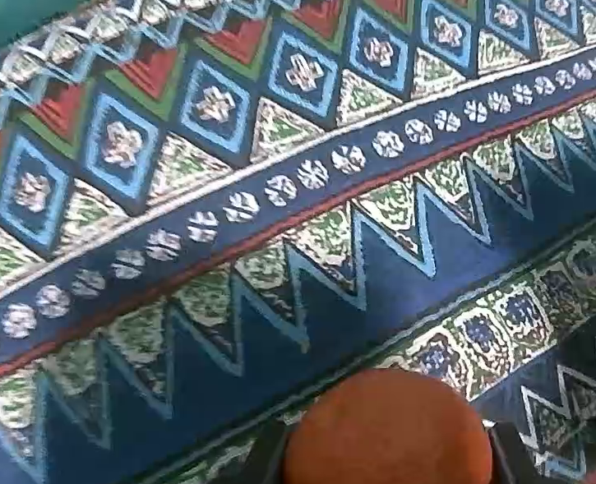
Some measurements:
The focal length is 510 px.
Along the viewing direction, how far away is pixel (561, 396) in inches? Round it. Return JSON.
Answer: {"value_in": 6}
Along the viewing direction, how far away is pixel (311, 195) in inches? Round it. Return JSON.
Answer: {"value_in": 7}
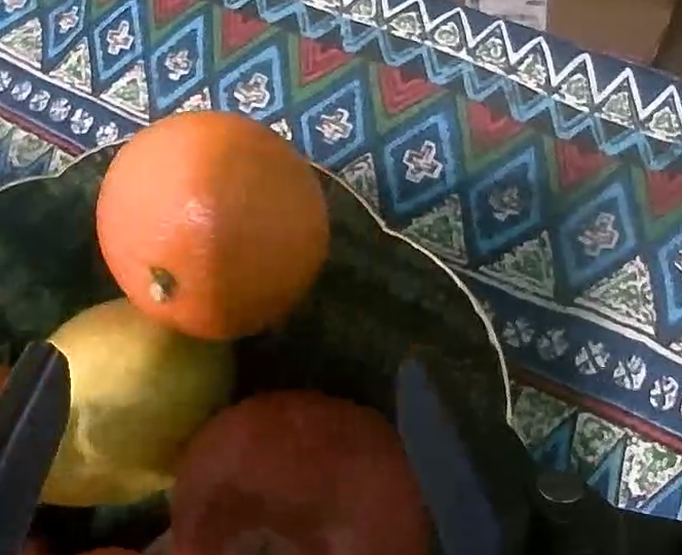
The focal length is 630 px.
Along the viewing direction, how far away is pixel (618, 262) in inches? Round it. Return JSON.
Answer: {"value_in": 8}
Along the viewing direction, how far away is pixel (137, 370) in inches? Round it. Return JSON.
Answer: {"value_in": 7}
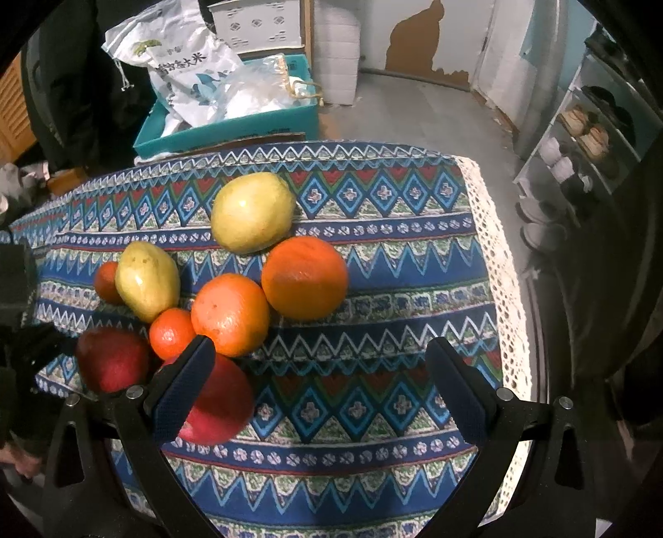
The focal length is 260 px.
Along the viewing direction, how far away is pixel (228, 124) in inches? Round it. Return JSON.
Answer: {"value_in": 14}
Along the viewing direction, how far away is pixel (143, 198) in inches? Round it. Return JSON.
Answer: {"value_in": 10}
